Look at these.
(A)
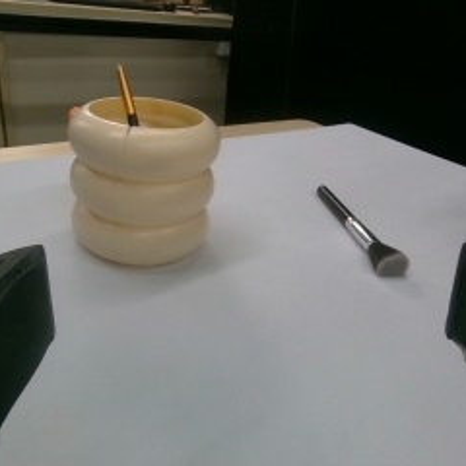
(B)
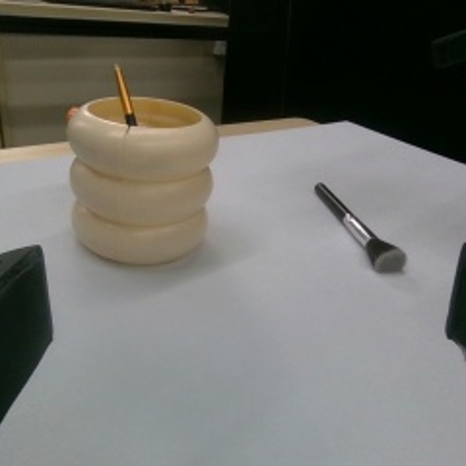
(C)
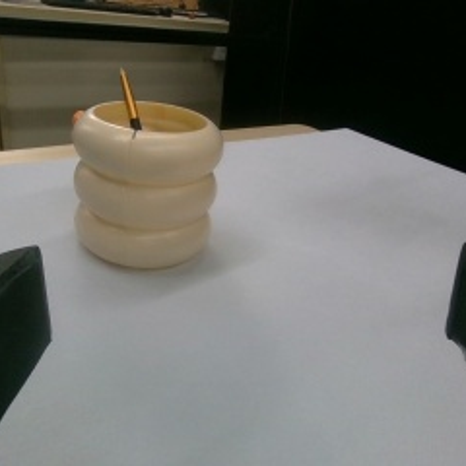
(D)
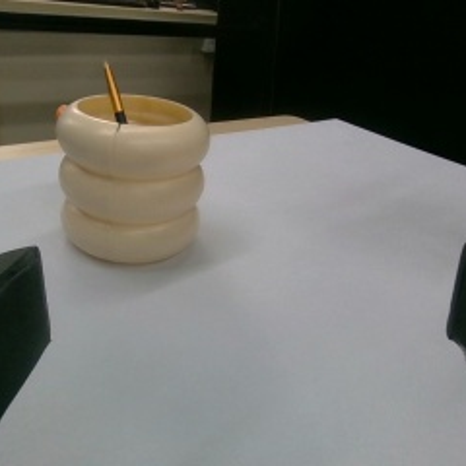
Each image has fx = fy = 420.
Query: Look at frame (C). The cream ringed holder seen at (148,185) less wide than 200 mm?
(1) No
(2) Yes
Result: (2)
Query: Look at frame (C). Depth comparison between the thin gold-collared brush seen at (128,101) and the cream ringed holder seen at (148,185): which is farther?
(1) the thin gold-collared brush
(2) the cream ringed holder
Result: (1)
